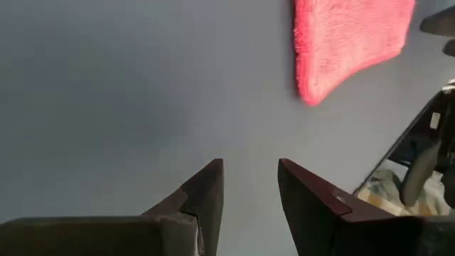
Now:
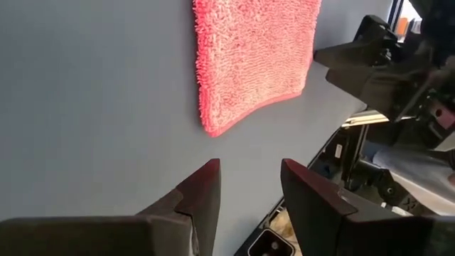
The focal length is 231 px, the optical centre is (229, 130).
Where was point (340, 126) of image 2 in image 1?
[439, 91]
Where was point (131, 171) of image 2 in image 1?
[239, 142]
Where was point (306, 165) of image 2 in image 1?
[398, 137]
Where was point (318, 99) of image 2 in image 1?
[417, 59]
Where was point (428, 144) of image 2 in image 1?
out of view
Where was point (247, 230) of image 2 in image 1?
hidden
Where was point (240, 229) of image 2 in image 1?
hidden
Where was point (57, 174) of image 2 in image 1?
[187, 144]
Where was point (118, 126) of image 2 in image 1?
[229, 99]
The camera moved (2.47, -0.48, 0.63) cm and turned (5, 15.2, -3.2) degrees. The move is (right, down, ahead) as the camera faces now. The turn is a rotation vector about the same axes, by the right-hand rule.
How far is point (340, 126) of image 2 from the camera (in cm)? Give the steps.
In image 1: (439, 91)
Lens distortion: small
With the camera's turn undone = (439, 91) rotated by (-5, -15.2, 3.2) degrees = (347, 125)
Disparity in x = 347 - 340 = 7 px, too small to triangulate
Depth ~ 47.2 cm
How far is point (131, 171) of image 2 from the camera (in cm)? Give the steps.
In image 1: (239, 142)
Lens distortion: small
With the camera's turn undone = (239, 142) rotated by (-5, -15.2, 3.2) degrees = (175, 162)
Disparity in x = 175 - 131 = 44 px
Pixels from centre = 175 - 229 = -54 px
Depth = (focal length * move right - pixels from centre * move ahead) / disparity = (231 * 2.47 - (-54) * 0.63) / 44 = (570.57 - (-34.02)) / 44 = 604.59 / 44 = 13.7 cm
